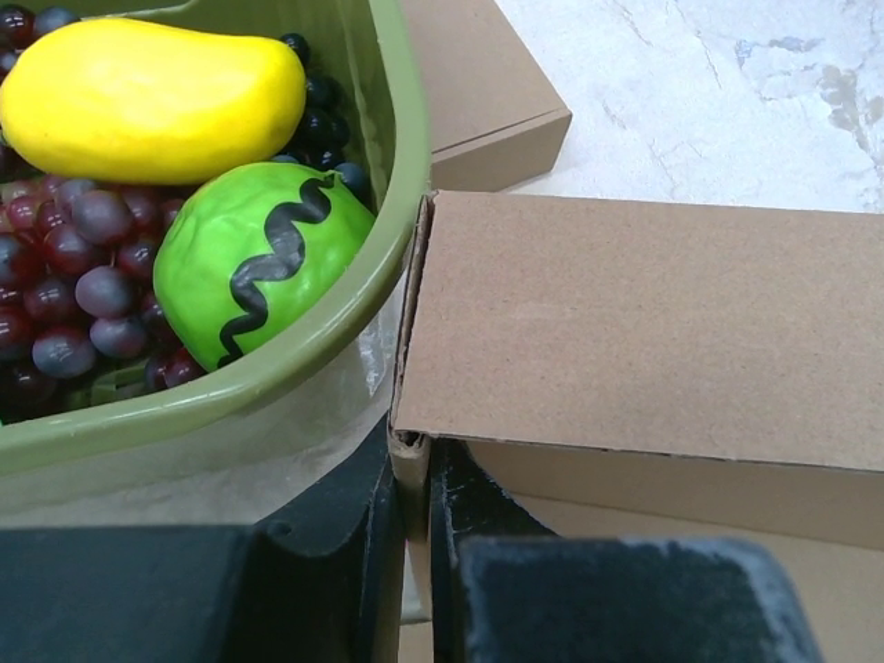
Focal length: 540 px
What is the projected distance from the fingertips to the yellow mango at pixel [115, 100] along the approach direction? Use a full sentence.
Ignoring sideways offset, the yellow mango at pixel [115, 100] is ahead of the fingertips along the tool axis by 12.4 centimeters.
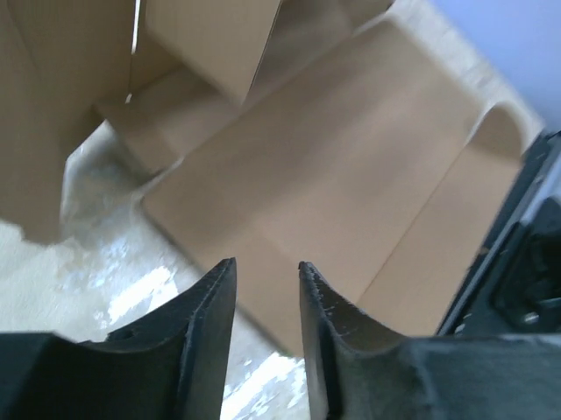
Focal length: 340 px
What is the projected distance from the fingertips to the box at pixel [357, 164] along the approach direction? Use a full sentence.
Ignoring sideways offset, the box at pixel [357, 164] is ahead of the fingertips along the tool axis by 18.0 centimeters.
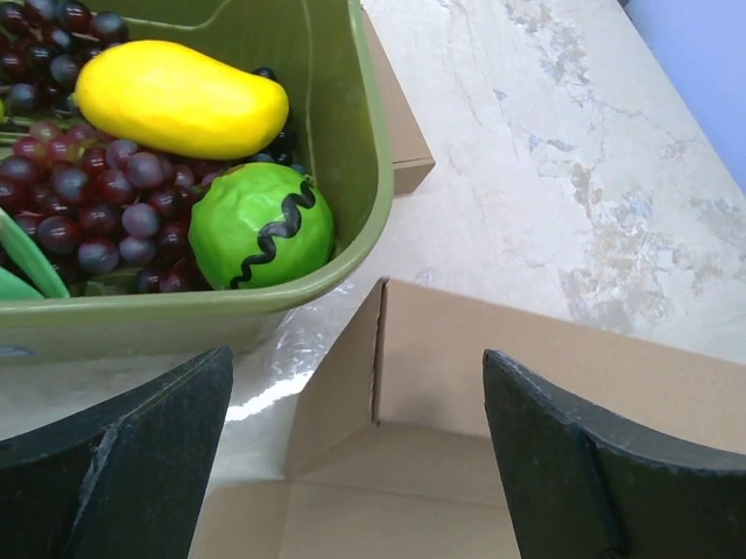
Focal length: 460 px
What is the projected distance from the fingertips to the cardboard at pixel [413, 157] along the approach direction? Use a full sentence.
Ignoring sideways offset, the cardboard at pixel [413, 157] is ahead of the fingertips along the tool axis by 25.6 centimeters.
